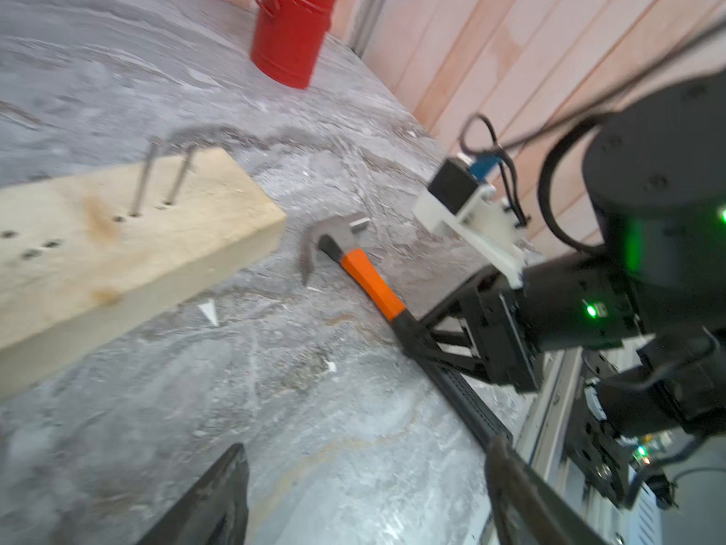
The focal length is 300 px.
The depth of the block at pixel (x=81, y=245) is 159 millimeters.
Depth-wise, of the spot at pixel (x=232, y=515) and the hammer at pixel (x=370, y=278), the nearer is the spot at pixel (x=232, y=515).
The picture puts the spot at pixel (x=383, y=227) at a depth of 360 millimeters.
